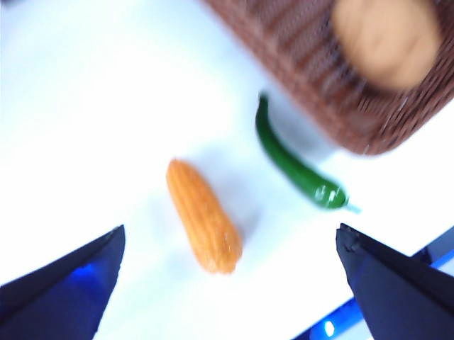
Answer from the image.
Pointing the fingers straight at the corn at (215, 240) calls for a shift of 1.6 cm left and 9.6 cm down.
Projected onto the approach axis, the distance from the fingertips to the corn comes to 14.6 cm.
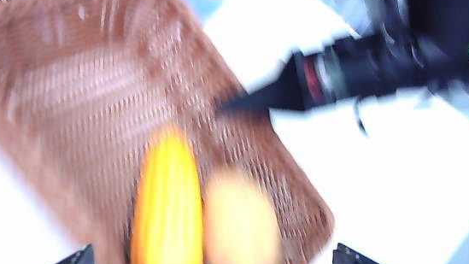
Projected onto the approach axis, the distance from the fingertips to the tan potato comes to 16.4 cm.
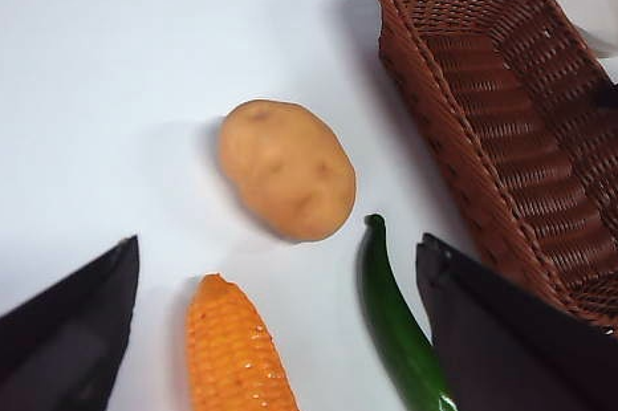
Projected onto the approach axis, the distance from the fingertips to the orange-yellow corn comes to 8.8 cm.
